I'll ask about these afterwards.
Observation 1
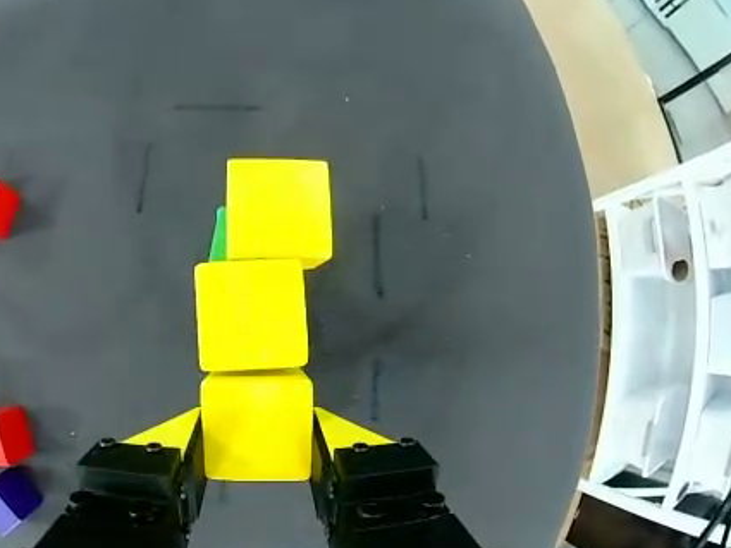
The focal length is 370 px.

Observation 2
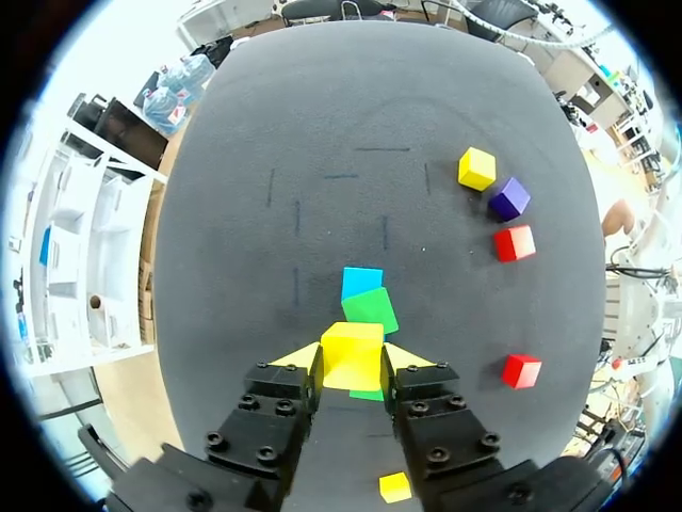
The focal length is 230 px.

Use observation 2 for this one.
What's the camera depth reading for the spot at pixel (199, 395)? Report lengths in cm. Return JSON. {"value_cm": 19.6}
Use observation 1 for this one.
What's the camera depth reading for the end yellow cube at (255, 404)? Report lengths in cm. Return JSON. {"value_cm": 8.4}
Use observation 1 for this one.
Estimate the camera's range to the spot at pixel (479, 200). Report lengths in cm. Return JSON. {"value_cm": 22.4}
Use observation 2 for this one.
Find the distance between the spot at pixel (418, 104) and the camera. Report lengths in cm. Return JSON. {"value_cm": 22.0}
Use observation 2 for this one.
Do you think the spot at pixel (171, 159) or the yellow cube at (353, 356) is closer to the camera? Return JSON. {"value": "yellow cube at (353, 356)"}
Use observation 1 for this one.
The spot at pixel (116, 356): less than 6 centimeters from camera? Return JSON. {"value": false}
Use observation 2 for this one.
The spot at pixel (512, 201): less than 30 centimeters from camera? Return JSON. {"value": true}
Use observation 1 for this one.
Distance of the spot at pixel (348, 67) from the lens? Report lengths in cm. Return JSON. {"value_cm": 21.0}
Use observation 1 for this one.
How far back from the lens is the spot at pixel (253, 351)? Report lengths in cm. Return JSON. {"value_cm": 9.0}
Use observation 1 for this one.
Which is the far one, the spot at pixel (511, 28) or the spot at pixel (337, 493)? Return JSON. {"value": "spot at pixel (511, 28)"}
